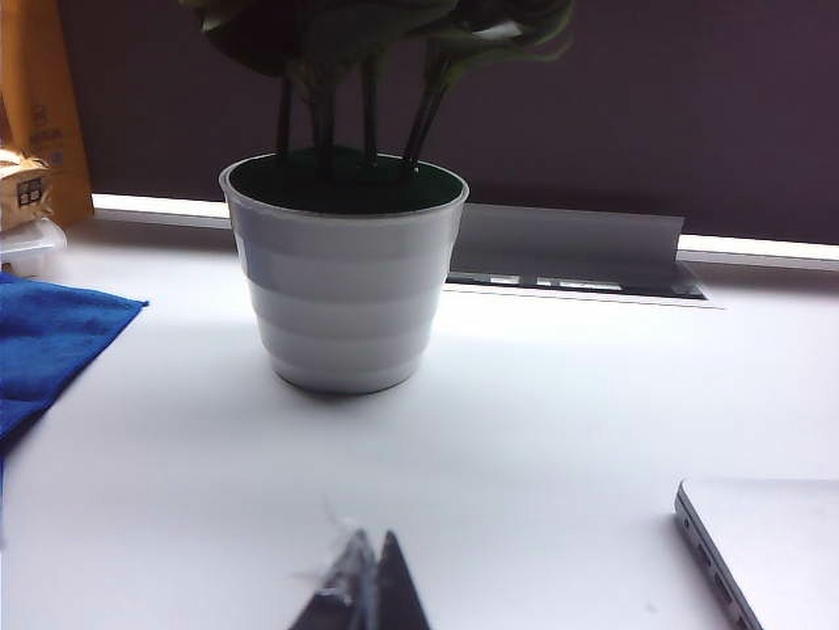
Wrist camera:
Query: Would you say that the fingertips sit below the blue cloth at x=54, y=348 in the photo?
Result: yes
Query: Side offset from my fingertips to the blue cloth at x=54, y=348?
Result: left: 0.256 meters
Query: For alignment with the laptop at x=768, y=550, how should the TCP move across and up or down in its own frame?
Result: right: 0.165 meters, down: 0.150 meters
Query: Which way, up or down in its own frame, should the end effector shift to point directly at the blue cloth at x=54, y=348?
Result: down
